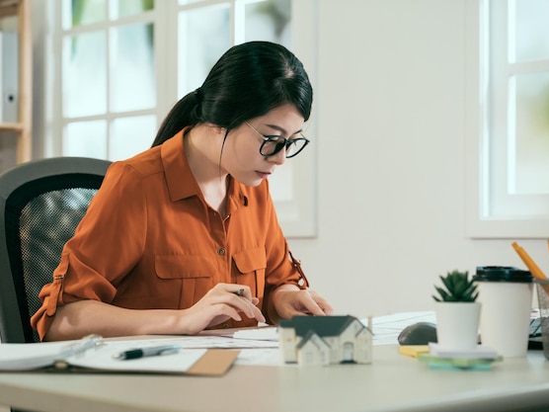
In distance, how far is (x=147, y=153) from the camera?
1800 mm

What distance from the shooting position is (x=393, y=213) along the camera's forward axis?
262 cm

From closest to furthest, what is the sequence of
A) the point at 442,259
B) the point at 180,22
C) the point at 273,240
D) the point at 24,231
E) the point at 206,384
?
the point at 206,384 < the point at 24,231 < the point at 273,240 < the point at 442,259 < the point at 180,22

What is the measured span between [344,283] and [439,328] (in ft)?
5.51

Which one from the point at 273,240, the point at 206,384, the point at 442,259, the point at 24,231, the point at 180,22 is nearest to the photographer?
the point at 206,384

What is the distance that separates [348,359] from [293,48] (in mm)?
1989

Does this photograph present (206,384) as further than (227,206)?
No

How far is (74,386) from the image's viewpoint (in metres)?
0.90

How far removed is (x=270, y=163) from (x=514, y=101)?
1.01 metres

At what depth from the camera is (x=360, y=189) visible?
270 cm

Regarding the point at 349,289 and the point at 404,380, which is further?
the point at 349,289

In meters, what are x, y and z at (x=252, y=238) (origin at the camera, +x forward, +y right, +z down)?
(1.93, -0.05, 0.07)

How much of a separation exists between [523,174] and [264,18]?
121 centimetres

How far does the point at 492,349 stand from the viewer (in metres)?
1.03

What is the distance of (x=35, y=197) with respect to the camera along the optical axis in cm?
169

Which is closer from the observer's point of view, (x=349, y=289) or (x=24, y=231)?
(x=24, y=231)

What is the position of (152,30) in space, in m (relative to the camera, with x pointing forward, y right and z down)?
(3.62, -0.52, -0.75)

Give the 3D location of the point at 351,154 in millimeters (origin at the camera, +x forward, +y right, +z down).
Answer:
(2735, 248, -167)

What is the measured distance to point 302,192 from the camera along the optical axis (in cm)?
287

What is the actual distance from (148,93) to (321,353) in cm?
276

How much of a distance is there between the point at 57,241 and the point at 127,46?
2159 millimetres

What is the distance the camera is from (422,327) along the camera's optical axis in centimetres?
123

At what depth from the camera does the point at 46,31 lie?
13.1 feet
